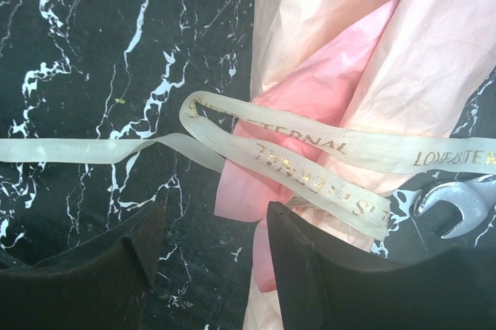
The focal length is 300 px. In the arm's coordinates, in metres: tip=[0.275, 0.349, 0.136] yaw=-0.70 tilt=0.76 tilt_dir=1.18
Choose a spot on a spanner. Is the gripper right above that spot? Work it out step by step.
Spanner: at (474, 195)
Where the gripper would land: (228, 193)
Offset right in the image ≈ 0.165 m
Offset up in the image ≈ -0.011 m
Image right, in the arm's axes = (cos(yaw), sin(yaw)) = (cos(-0.70), sin(-0.70)) = (0.765, -0.644)
Image up, in the arm's axes = (-sin(yaw), cos(yaw)) = (0.644, 0.765)
Move = offset right × image right + offset up × image up = 0.165 × (0.765, -0.644) + (-0.011) × (0.644, 0.765) = (0.119, -0.115) m
Goal = tip + move = (0.275, 0.349) + (0.119, -0.115) = (0.394, 0.234) m
Length of the move = √(0.119² + (-0.115)²) = 0.165 m
Lined up (within 0.02 m)? 0.165 ≥ 0.02, so no
